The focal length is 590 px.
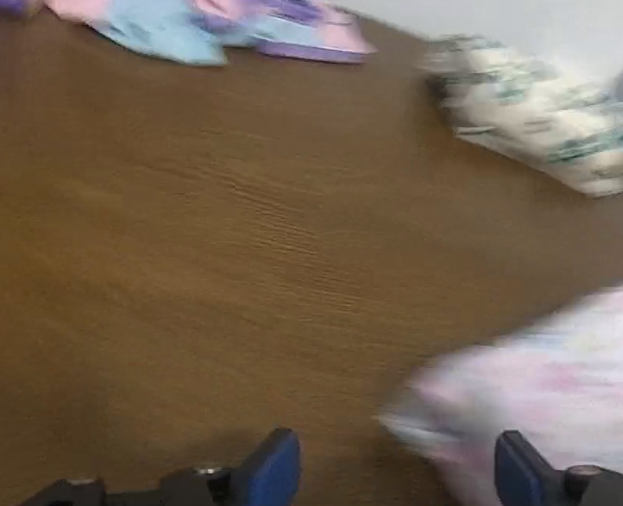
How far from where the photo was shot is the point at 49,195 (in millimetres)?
245

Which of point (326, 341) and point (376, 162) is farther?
point (376, 162)

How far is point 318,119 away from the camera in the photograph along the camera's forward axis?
1.242 ft

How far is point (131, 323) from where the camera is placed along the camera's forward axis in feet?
0.698

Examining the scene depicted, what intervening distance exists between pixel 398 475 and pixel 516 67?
37.9cm

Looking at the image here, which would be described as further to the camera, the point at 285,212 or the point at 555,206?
the point at 555,206

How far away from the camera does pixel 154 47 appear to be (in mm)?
366

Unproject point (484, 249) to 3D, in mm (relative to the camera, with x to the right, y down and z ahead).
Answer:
(101, -3, 335)

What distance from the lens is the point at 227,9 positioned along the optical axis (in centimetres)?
42.2

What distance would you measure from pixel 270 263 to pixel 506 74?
11.24 inches

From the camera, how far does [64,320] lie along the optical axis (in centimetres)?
20.3

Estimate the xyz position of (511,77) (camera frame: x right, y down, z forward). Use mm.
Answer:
(156, -144, 436)

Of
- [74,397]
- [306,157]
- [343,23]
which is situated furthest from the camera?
[343,23]

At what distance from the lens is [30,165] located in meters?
0.255

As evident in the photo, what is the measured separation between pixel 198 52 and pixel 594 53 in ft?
1.698

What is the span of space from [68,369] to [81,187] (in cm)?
9.9

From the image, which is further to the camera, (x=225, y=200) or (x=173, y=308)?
(x=225, y=200)

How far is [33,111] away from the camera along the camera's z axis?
0.935 feet

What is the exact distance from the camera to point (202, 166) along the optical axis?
0.980 feet

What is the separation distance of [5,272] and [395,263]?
7.25 inches

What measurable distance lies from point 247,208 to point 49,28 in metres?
0.213

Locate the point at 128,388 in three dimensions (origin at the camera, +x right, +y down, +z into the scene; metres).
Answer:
(-0.064, 0.045, 0.192)

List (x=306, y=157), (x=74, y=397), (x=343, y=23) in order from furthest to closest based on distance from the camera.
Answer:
(x=343, y=23) → (x=306, y=157) → (x=74, y=397)
